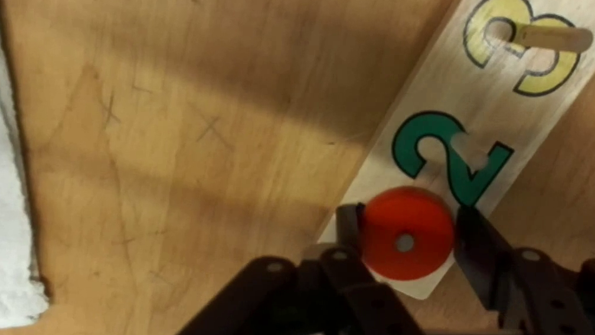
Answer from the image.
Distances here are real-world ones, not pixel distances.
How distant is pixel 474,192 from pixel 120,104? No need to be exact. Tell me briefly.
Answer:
14 cm or so.
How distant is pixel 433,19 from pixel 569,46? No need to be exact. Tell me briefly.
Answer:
5 cm or so.
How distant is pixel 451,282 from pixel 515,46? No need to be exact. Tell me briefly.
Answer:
10 cm or so.
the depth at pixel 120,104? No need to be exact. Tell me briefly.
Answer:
17 cm.
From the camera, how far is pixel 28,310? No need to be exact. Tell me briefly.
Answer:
It's roughly 20 cm from the lens.
